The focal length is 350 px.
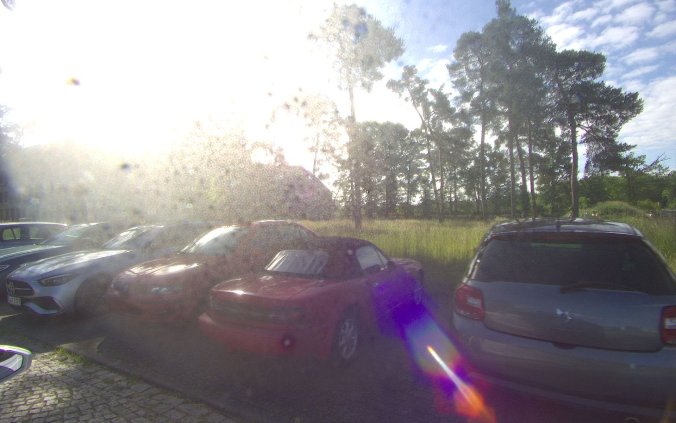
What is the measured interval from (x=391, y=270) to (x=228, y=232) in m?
3.15

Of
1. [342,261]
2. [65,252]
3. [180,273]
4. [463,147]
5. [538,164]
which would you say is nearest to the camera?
[342,261]

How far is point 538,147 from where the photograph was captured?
43.2m

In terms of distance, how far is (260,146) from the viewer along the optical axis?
14.7 m

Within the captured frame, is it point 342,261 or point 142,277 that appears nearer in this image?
point 342,261

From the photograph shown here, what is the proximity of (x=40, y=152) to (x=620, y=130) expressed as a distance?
5240cm

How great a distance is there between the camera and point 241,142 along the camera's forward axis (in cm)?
1516

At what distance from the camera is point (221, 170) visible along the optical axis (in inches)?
540

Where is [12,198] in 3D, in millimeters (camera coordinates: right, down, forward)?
(-68286, -3840, 72527)

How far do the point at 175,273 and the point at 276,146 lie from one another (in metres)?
11.6

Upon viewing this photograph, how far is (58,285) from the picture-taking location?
205 inches

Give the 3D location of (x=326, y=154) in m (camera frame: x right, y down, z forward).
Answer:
(-1.90, -9.82, 56.15)

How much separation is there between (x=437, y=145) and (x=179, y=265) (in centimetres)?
4913

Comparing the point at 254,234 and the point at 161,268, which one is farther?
the point at 254,234

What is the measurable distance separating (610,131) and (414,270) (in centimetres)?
4349

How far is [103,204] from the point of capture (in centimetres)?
5500

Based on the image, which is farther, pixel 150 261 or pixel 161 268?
pixel 150 261

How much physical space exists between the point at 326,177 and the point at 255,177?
4458cm

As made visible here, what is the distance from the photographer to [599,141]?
123 ft

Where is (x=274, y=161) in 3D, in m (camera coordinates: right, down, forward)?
(-2.92, -2.45, 15.80)

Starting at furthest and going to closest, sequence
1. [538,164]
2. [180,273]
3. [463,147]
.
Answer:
[463,147], [538,164], [180,273]

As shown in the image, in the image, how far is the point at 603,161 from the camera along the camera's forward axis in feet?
127

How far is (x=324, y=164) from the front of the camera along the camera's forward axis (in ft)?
192
